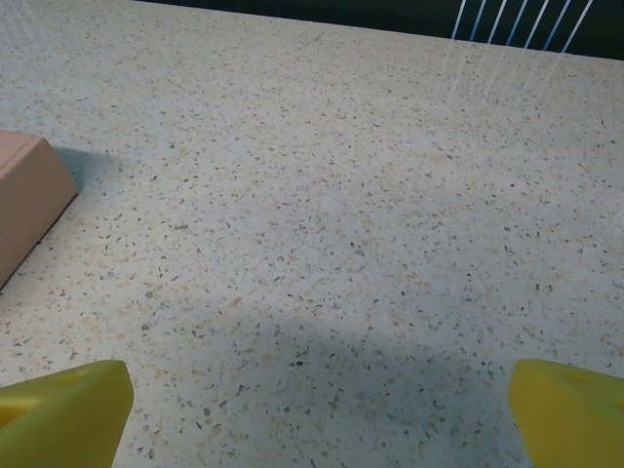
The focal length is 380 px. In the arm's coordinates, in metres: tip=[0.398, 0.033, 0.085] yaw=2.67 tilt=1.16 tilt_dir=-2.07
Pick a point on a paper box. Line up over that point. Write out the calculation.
Paper box: at (24, 200)
Spot straight below the gripper: (309, 446)
Error right in the image ≈ -0.145 m
Error up in the image ≈ 0.104 m
Image right, in the arm's axes = (cos(yaw), sin(yaw)) = (cos(2.67), sin(2.67)) = (-0.891, 0.454)
Image up, in the arm's axes = (-sin(yaw), cos(yaw)) = (-0.454, -0.891)
Move = error right × image right + error up × image up = -0.145 × (-0.891, 0.454) + 0.104 × (-0.454, -0.891) = (0.082, -0.158) m
Target = tip + move = (0.398, 0.033) + (0.082, -0.158) = (0.480, -0.125) m
Length of the move = √(0.082² + (-0.158)²) = 0.178 m
Lined up already (within 0.02 m)? 0.178 ≥ 0.02, so no
